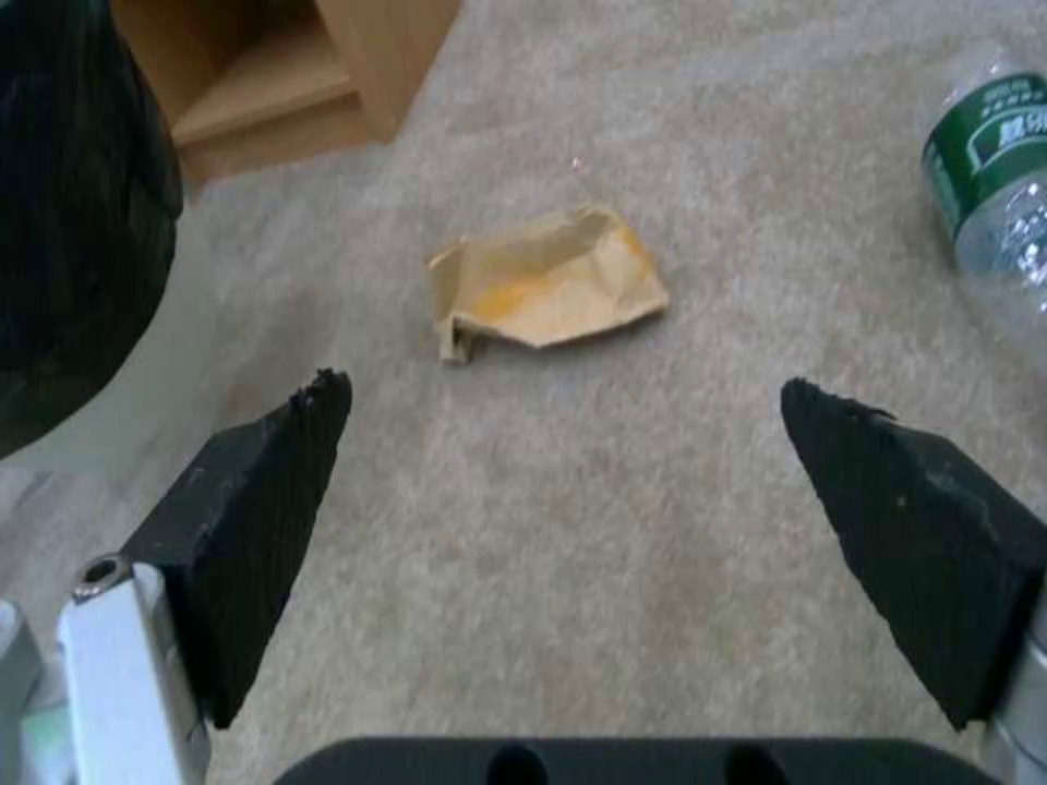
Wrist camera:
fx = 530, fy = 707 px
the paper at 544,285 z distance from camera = 37.7 cm
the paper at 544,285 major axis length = 16.2 cm
